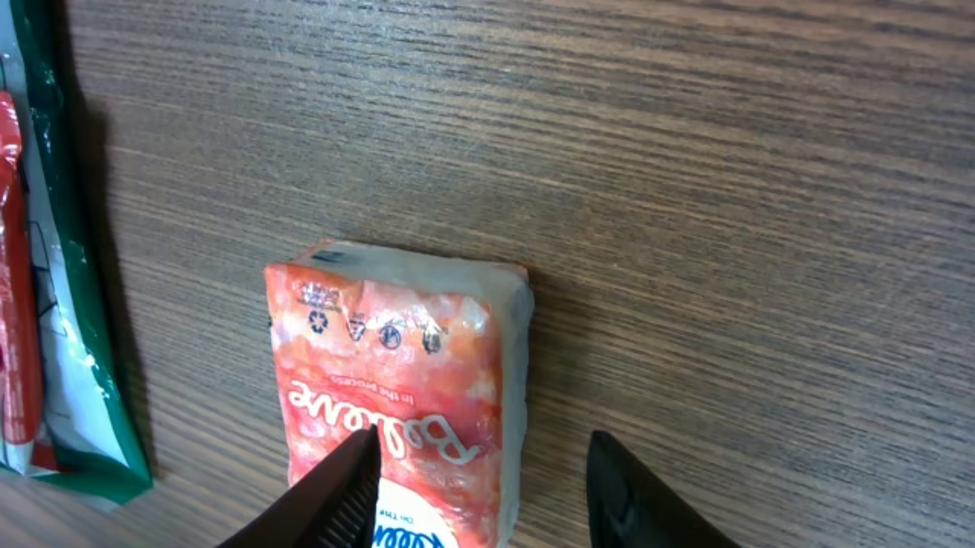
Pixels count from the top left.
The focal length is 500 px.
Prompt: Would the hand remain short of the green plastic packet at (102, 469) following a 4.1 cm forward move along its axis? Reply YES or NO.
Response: YES

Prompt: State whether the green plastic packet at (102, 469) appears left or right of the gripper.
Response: Left

